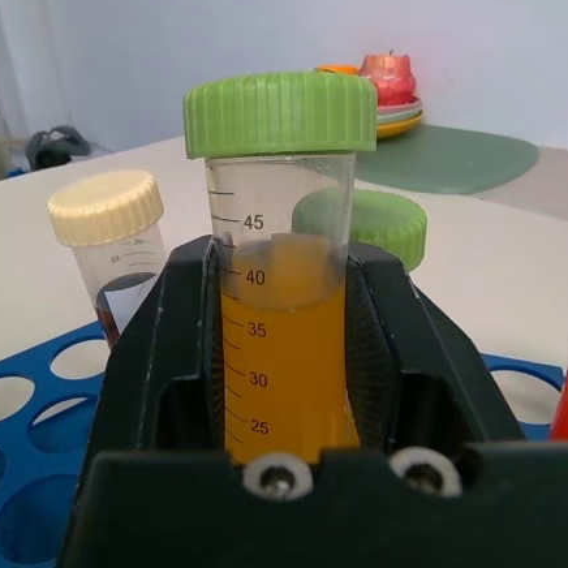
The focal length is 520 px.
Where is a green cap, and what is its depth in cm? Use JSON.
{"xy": [306, 111], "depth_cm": 7.4}
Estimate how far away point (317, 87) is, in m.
0.07
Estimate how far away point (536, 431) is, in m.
0.15
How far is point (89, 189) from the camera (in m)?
0.16
